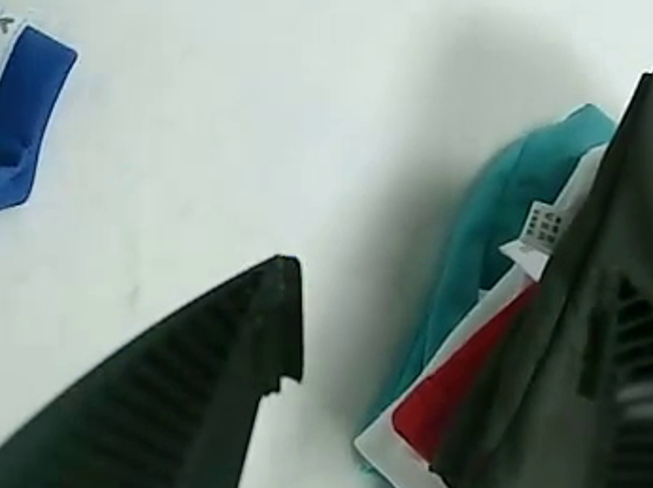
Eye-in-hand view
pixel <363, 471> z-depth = 28.8 cm
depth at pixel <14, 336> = 26.6 cm
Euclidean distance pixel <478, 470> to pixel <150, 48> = 17.0 cm
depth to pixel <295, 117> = 29.5 cm
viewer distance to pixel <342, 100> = 30.0 cm
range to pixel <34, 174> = 27.1 cm
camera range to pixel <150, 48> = 28.4 cm
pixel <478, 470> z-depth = 22.1 cm
